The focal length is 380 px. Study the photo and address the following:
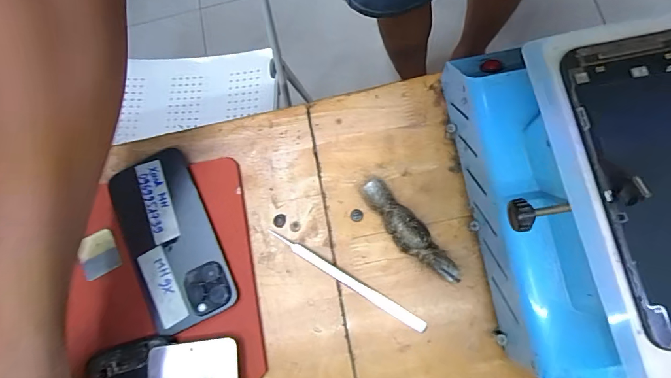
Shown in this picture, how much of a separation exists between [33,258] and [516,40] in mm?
1298

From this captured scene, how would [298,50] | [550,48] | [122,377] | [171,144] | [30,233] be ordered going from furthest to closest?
[298,50]
[171,144]
[122,377]
[30,233]
[550,48]

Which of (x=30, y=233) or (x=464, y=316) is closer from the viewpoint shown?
(x=30, y=233)

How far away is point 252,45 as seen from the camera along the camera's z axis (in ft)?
4.289

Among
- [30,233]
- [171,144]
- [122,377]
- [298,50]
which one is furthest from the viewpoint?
[298,50]

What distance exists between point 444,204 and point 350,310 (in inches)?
4.93

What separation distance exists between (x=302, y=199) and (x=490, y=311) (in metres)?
0.187

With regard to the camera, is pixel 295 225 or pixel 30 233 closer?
pixel 30 233

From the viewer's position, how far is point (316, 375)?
0.313m

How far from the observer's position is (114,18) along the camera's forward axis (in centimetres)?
26.9

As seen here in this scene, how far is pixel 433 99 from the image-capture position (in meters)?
0.358

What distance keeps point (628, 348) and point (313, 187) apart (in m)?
0.248

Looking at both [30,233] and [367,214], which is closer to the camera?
[30,233]

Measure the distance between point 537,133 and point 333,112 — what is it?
0.182 meters

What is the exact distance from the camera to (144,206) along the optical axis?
34.4 centimetres

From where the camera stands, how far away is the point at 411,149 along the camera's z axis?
1.149ft

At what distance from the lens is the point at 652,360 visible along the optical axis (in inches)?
6.92

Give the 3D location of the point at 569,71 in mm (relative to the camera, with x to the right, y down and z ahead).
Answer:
(129, -65, 206)

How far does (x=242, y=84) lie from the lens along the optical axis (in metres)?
0.712

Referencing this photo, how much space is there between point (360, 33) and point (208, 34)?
48.4 cm

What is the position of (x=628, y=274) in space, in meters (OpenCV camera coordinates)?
(0.143, 0.042, 0.183)

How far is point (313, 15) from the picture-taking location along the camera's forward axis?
1.105m

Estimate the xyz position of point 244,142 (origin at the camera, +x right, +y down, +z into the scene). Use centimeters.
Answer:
(-8.9, -4.5, 36.8)
